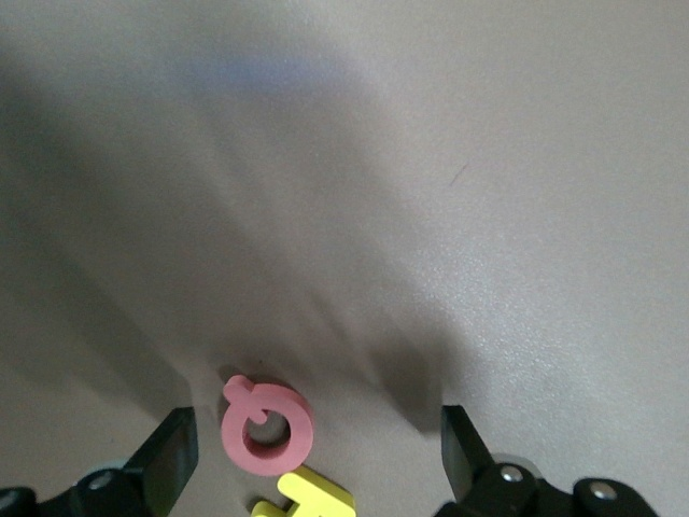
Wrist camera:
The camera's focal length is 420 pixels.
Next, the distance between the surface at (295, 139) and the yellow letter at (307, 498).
128 millimeters
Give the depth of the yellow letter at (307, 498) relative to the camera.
151 millimeters
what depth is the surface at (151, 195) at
143 millimeters
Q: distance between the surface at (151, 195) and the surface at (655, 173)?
174 millimeters
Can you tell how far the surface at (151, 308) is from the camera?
148 millimeters
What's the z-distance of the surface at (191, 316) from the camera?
149 millimeters
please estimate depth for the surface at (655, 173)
142 millimeters
